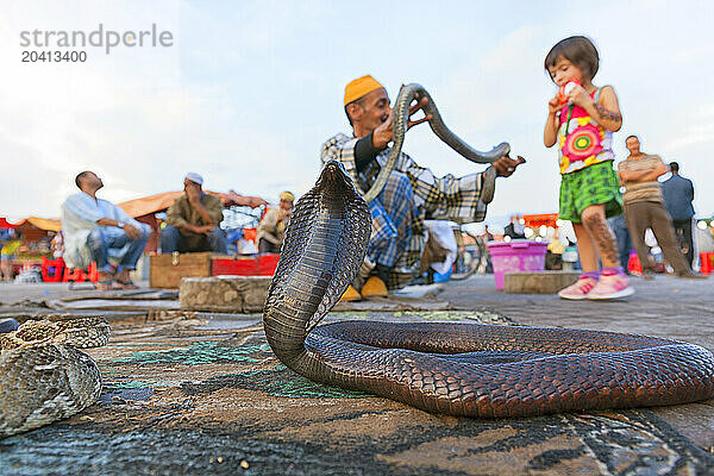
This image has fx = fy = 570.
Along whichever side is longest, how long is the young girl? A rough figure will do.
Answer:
Around 1.0 meters
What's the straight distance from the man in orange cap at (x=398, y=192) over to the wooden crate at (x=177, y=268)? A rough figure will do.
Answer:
Around 1.5 meters
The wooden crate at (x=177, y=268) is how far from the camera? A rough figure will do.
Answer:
Around 3.2 meters
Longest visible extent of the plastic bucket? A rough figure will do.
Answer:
Around 0.3 meters
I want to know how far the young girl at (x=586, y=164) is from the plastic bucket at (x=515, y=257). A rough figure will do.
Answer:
Around 1.1 meters
